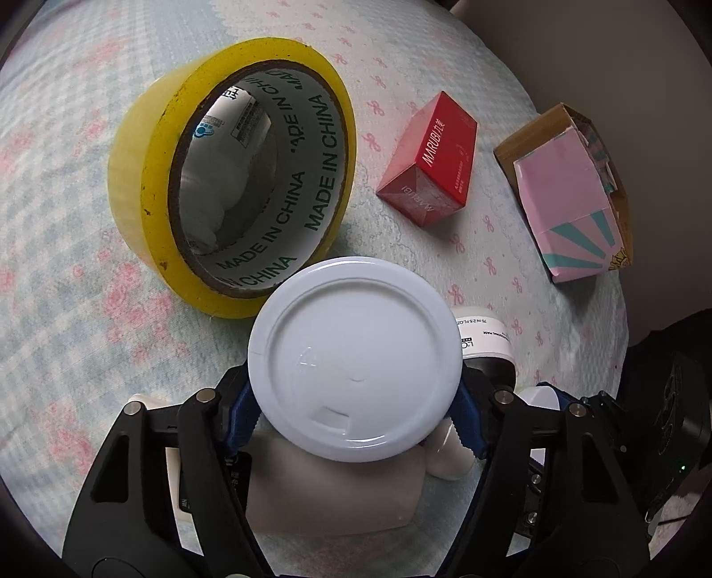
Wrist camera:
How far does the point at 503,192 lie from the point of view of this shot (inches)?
About 9.5 inches.
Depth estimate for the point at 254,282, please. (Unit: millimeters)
About 96 millimeters.
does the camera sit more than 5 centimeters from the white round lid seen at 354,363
Yes.
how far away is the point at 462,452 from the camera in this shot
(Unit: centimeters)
About 13.5 centimeters.
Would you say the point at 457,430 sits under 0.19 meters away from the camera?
Yes.
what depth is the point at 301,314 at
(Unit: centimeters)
About 8.4 centimeters.
